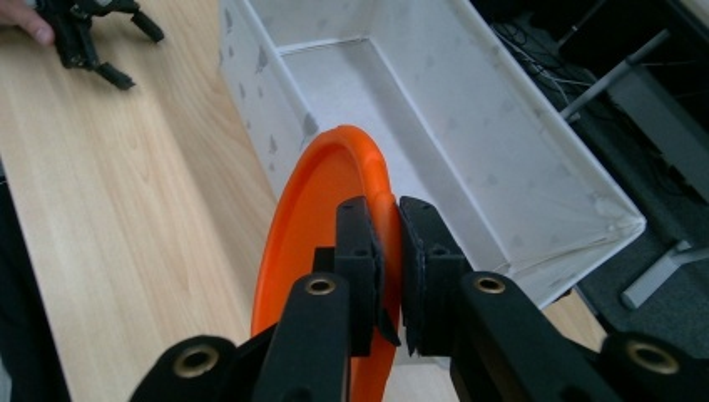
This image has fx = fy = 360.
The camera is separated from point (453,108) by 52.7cm.
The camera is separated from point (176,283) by 39.7cm.
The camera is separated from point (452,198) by 53.9cm.
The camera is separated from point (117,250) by 39.5cm.
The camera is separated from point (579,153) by 38.7cm.
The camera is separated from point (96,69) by 43.9cm.
